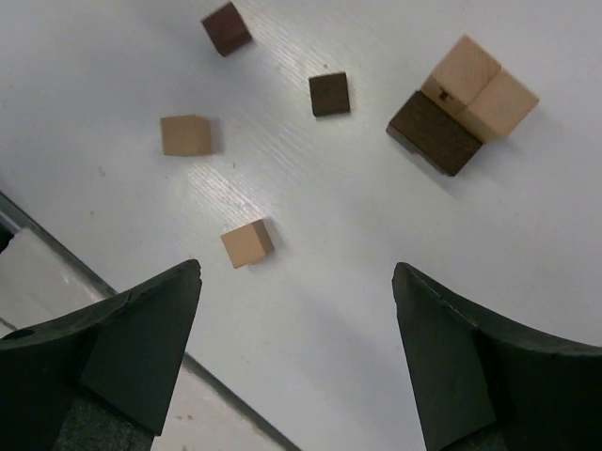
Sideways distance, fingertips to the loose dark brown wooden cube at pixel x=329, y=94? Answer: Right: 2.0 centimetres
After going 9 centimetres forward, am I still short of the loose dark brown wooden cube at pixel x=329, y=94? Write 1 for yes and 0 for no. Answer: 1
